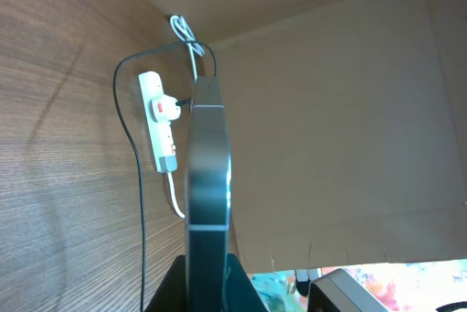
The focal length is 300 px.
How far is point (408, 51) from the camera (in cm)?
80.7
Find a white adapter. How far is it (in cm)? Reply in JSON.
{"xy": [162, 109], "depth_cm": 56.3}
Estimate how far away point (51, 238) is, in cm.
34.7
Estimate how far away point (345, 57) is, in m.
0.855
